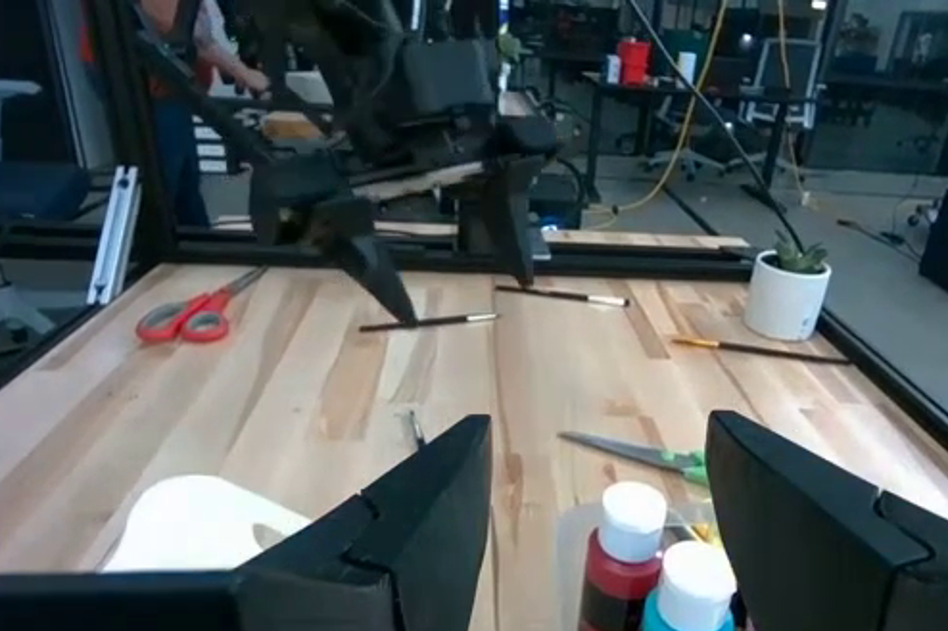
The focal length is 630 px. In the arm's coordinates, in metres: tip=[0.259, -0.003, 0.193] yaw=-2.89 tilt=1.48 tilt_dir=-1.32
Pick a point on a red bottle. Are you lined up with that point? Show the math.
Red bottle: at (622, 545)
Going straight down, the gripper lands: below the image
Gap right in the image ≈ 0.020 m
Gap up in the image ≈ 0.098 m
Image right, in the arm's axes = (cos(yaw), sin(yaw)) = (cos(-2.89), sin(-2.89)) = (-0.969, -0.249)
Image up, in the arm's axes = (-sin(yaw), cos(yaw)) = (0.249, -0.969)
Move = gap right × image right + gap up × image up = 0.020 × (-0.969, -0.249) + 0.098 × (0.249, -0.969) = (0.005, -0.100) m
Goal = tip + move = (0.259, -0.003) + (0.005, -0.100) = (0.264, -0.103) m
Distance to move = √(0.005² + (-0.100)²) = 0.100 m
Lined up (within 0.02 m)? 0.100 ≥ 0.02, so no
